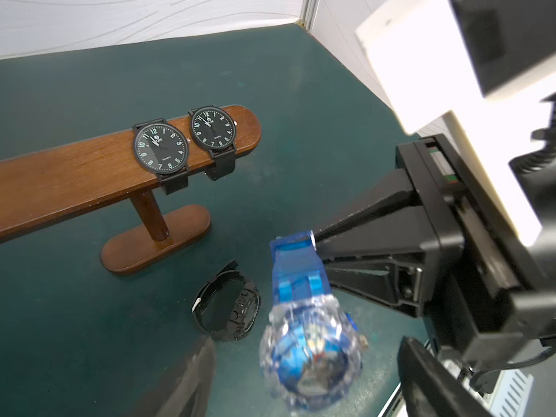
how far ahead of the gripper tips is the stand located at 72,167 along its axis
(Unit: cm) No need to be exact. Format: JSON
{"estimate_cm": 11}

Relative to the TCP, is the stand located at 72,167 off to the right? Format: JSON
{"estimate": false}

